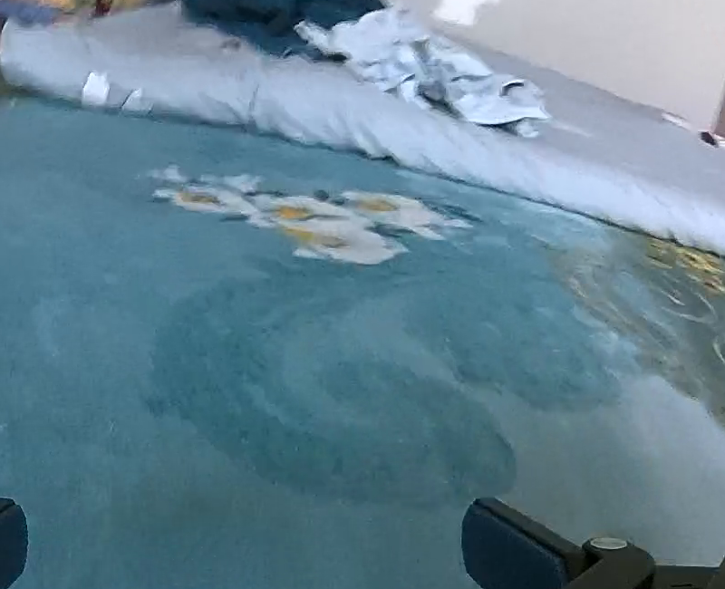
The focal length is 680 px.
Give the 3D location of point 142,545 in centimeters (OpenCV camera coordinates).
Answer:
(-6.1, 7.2, 17.6)

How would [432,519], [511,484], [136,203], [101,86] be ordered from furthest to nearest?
[101,86], [136,203], [511,484], [432,519]

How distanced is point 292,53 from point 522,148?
275 millimetres

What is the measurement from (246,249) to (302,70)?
28.9cm

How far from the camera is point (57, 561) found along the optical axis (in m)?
0.16

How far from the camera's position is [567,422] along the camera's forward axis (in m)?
0.29

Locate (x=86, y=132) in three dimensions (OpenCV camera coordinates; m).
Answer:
(-0.220, -0.135, 0.509)

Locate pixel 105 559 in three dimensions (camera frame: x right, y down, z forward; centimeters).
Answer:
(-7.0, 7.4, 16.8)

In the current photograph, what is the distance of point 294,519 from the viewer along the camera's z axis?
201 millimetres

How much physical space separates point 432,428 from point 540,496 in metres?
0.05

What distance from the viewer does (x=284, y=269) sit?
1.190ft

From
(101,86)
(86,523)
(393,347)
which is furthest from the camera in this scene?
(101,86)

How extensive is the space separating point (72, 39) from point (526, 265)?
0.45 meters

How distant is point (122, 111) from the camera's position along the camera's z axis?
565 millimetres

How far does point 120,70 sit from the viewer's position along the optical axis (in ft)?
1.83

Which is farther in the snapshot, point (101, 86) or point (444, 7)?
point (444, 7)

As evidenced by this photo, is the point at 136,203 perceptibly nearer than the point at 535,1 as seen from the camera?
Yes

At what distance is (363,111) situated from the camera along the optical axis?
1.908 feet

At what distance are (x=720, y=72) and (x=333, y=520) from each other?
6.720ft

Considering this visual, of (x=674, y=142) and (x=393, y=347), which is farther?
(x=674, y=142)

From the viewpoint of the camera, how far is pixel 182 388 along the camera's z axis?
248mm

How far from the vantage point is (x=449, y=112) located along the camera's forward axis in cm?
60.5

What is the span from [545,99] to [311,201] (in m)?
0.60
